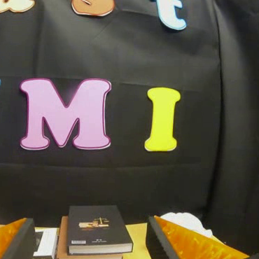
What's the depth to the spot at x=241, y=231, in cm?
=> 95.7 centimetres, roughly.
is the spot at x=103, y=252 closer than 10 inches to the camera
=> No.
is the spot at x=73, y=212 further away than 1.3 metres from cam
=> No.
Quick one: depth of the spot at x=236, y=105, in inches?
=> The depth is 42.8 inches.
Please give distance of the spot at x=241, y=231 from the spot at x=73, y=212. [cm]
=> Estimated: 85.9 centimetres.
